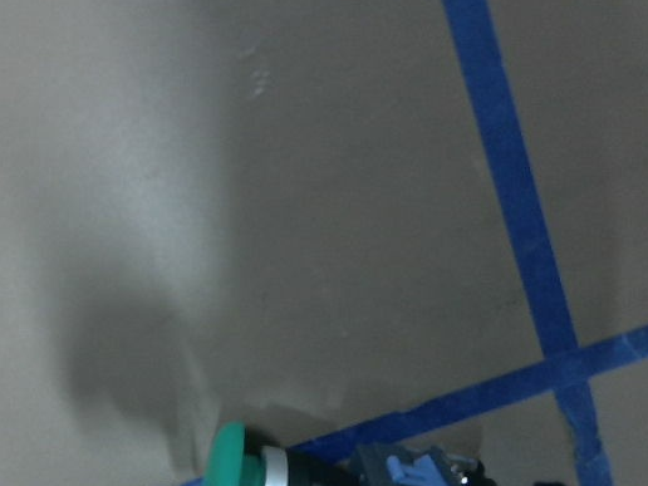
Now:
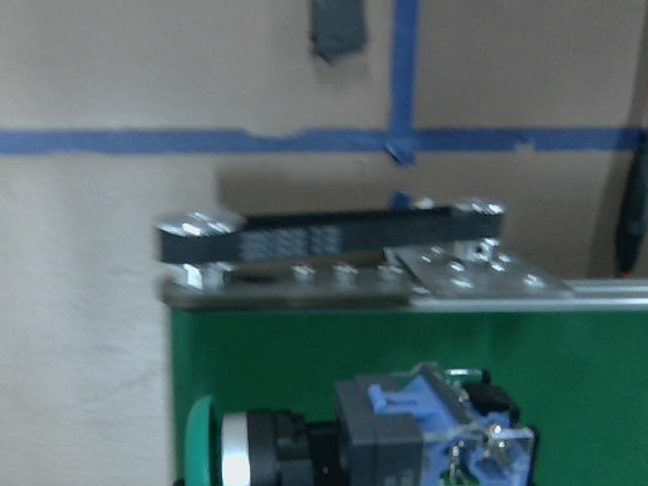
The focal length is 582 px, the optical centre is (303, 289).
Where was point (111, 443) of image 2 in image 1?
out of view
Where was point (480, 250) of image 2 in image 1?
out of view
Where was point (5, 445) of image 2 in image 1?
out of view
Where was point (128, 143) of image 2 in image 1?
out of view
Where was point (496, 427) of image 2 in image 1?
moved
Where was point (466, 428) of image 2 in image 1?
moved
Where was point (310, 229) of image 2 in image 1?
out of view
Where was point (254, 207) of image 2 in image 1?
out of view
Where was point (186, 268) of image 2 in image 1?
out of view
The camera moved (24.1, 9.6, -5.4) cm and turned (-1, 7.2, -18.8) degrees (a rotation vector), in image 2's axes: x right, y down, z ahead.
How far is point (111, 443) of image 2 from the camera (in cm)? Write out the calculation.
In image 1: out of view, so can't triangulate
Depth by eye ≈ 27.6 cm
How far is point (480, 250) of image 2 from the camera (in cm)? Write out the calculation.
In image 1: out of view, so can't triangulate
Depth by eye ≈ 21.4 cm
